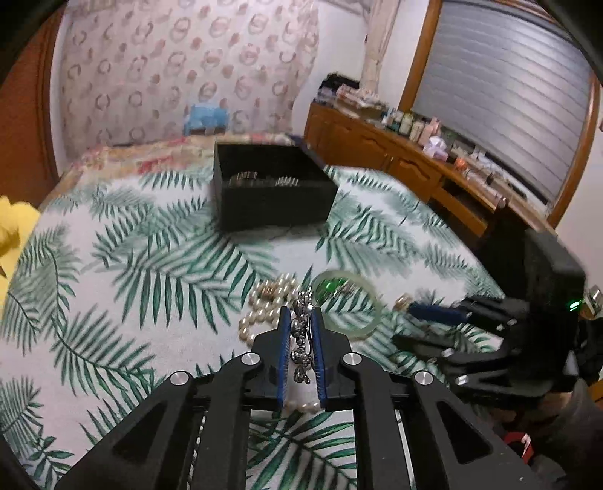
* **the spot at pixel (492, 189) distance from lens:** 103.4 cm
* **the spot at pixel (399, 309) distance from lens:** 21.5 cm
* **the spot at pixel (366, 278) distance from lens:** 23.6 cm
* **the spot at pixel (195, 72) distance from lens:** 129.5 cm
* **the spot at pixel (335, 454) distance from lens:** 11.2 cm
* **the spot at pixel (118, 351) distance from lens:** 12.2 cm
